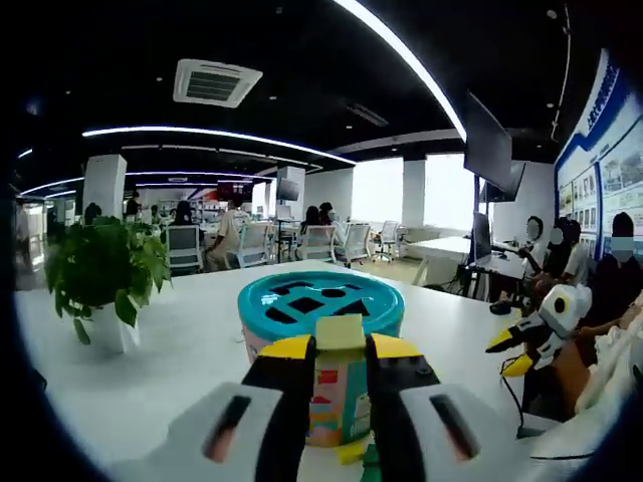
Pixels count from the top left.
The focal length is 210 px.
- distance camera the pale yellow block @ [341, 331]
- about 12.1 cm
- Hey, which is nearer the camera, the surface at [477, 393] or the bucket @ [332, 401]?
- the bucket @ [332, 401]
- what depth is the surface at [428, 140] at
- about 379.8 cm
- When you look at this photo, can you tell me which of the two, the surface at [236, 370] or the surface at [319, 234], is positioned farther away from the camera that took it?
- the surface at [319, 234]
